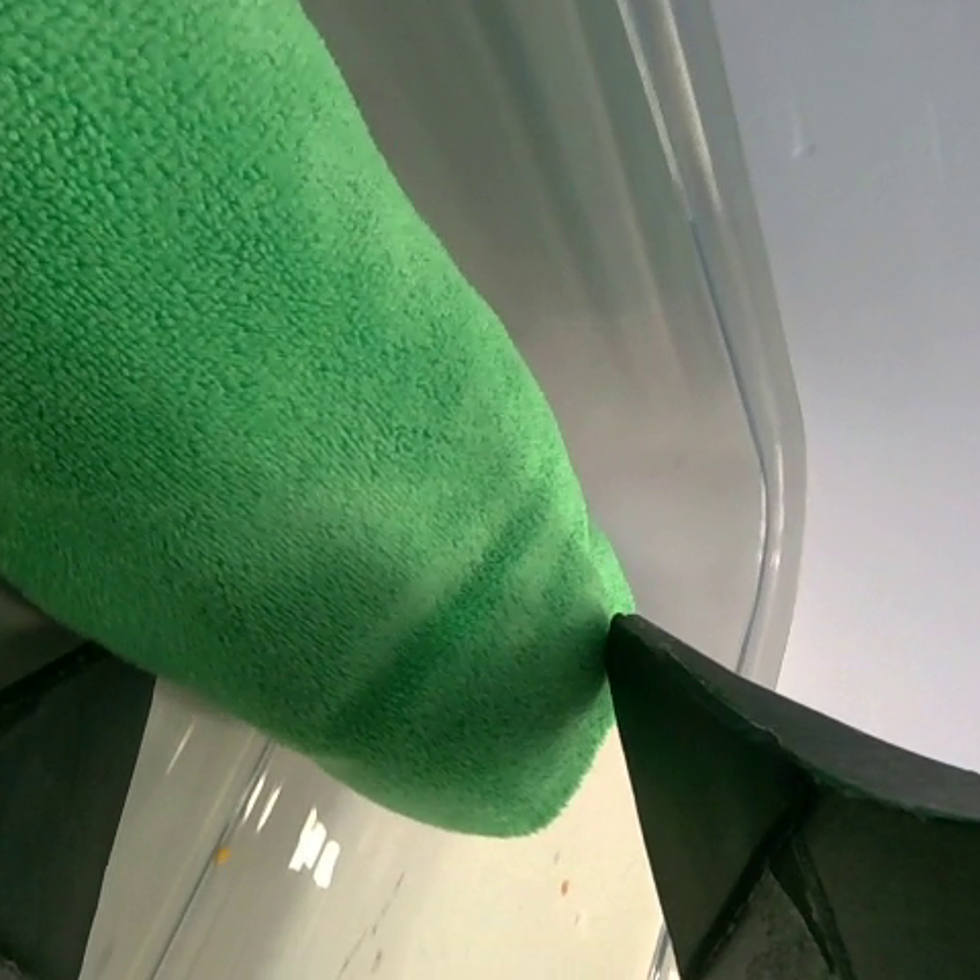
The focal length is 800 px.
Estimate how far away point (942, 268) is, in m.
0.159
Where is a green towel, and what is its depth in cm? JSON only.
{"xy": [109, 284], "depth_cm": 8.0}
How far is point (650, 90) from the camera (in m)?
0.148
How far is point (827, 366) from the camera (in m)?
0.193
